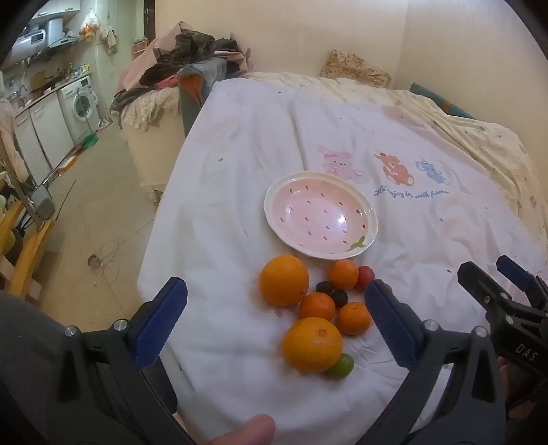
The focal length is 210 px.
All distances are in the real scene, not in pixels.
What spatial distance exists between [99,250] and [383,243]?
1183 millimetres

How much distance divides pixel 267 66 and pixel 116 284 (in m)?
1.696

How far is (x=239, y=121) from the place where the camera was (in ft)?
1.666

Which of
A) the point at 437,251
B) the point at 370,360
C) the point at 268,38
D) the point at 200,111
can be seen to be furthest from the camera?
the point at 268,38

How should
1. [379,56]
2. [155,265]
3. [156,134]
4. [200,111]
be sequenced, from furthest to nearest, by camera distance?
[379,56], [156,134], [200,111], [155,265]

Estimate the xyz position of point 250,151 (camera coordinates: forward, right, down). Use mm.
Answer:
(459, -56, -154)

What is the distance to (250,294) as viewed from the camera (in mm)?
244

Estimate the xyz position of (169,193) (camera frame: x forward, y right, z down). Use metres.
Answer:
(0.359, -0.199, -0.050)

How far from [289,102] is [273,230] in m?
0.583

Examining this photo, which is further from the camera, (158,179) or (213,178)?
(158,179)

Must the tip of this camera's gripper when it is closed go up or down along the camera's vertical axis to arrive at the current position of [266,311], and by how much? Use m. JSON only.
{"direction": "down", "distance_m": 0.074}

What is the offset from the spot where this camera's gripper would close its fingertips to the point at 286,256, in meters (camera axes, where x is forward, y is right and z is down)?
(0.118, 0.014, 0.009)

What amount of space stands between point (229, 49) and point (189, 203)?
3.909ft

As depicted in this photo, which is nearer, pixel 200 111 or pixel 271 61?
pixel 200 111

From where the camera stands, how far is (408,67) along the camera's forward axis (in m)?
1.201

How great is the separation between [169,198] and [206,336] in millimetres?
259

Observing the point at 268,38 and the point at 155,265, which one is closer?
the point at 155,265

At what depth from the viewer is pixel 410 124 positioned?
0.741 m

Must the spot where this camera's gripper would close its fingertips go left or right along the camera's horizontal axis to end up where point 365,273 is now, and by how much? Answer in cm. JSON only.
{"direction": "right", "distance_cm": 12.6}

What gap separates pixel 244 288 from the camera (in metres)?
0.247

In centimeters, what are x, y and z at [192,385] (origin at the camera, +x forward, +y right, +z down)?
(15.6, -8.5, 17.3)

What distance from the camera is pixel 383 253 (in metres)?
0.314

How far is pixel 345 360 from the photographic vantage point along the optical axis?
17.9 centimetres

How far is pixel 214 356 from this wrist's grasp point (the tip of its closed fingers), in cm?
13.5

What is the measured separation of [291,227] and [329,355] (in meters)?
0.215

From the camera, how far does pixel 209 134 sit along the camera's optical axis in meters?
0.439

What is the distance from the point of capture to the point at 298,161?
0.465 metres
